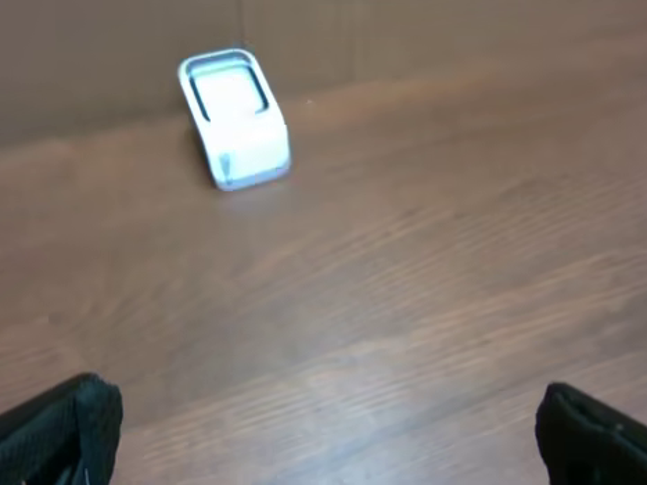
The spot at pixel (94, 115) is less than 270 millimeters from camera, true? nope
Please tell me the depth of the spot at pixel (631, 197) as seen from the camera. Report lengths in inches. 20.5 inches.
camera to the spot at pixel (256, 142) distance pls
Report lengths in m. Roughly 0.473 meters from the viewpoint.
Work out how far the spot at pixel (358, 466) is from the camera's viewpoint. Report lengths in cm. Its depth is about 33.4 centimeters.
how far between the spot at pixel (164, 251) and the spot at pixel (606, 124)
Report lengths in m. approx 0.586 meters
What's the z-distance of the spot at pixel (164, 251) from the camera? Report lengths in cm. The depth is 44.5 centimeters.
